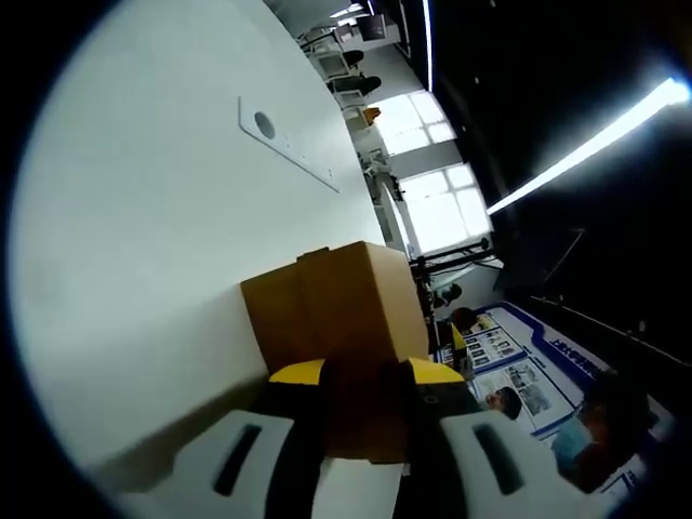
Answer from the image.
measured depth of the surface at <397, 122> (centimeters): 459
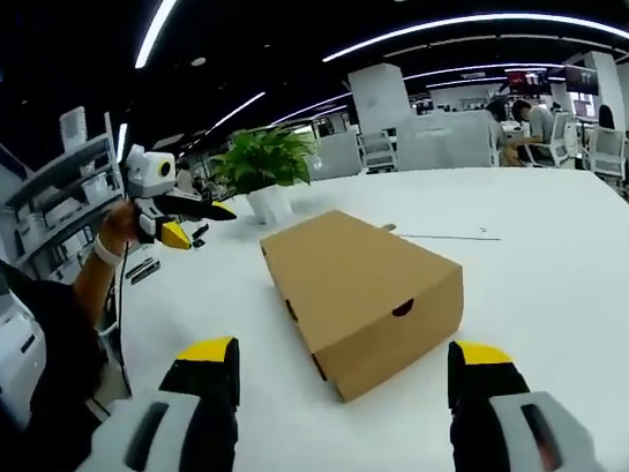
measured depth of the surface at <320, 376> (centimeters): 24
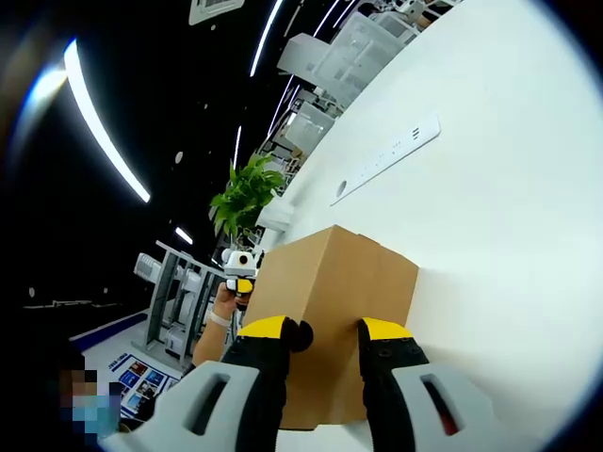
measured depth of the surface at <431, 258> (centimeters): 18
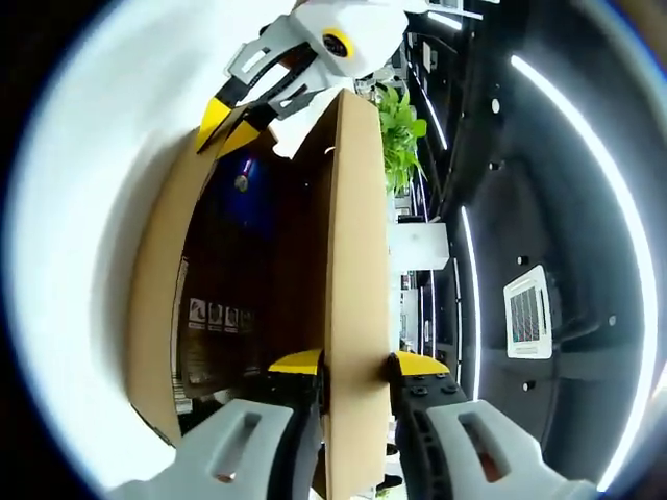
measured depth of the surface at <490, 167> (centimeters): 275
